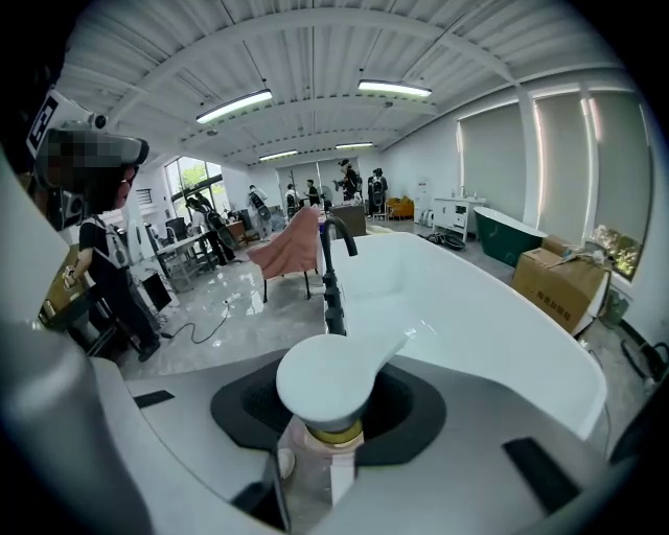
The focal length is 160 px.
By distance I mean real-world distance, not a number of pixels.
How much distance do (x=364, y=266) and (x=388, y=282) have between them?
0.244 meters

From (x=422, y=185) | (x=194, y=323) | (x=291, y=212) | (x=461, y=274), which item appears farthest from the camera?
(x=291, y=212)

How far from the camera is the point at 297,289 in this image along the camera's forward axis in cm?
181.8

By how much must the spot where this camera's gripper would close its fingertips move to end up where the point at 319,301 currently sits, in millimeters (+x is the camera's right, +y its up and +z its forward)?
(-119, -262, 1459)

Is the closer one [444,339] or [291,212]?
[444,339]

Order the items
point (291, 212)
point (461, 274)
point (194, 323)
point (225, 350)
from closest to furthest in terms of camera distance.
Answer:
1. point (461, 274)
2. point (225, 350)
3. point (194, 323)
4. point (291, 212)

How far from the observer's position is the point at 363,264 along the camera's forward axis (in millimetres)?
1271

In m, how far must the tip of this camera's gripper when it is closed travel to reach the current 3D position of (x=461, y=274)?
0.898

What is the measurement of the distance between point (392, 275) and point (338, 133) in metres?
4.817

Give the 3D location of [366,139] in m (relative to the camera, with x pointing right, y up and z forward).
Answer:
(1.174, 4.451, 4.372)

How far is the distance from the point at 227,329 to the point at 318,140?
5.526 m

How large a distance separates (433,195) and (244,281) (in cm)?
486.9

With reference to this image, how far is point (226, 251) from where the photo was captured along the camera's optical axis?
2952mm

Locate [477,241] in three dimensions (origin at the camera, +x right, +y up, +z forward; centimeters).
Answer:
(279.6, 54.8, 236.6)

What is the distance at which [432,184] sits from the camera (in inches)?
139.60

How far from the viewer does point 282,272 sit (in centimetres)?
151.9

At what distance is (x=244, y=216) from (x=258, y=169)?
191.2 cm

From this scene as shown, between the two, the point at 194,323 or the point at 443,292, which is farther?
the point at 194,323

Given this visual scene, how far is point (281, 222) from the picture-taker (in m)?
5.876

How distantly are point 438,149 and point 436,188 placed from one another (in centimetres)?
101.0

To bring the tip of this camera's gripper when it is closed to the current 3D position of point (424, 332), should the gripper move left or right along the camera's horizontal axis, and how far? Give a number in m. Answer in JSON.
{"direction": "right", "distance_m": 0.632}

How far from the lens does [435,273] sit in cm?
89.7

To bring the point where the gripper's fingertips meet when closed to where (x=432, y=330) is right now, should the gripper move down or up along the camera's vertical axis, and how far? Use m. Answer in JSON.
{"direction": "down", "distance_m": 0.354}

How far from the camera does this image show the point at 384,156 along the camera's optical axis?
5.157m

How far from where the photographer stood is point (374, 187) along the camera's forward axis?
462.2 centimetres

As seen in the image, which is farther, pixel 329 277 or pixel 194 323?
pixel 194 323

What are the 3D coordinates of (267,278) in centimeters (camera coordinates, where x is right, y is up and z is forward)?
(-67.6, -8.5, 157.2)
